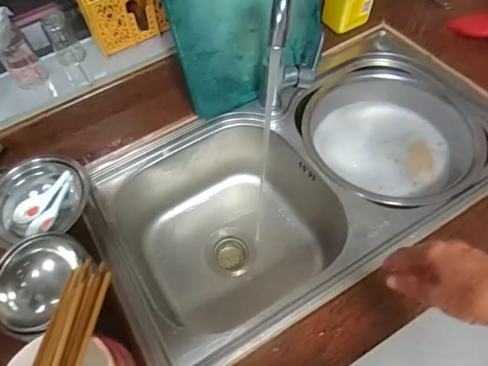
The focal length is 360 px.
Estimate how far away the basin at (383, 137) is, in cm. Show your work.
Opposite edges: (301, 135), (485, 136)
Actual size ≈ 36.7 cm
Size in the image = √((485 − 301)² + (136 − 135)²) = 184 px
Depth = focal length × actual size ÷ size in the image = 360 × 36.7 ÷ 184 = 71.8 cm
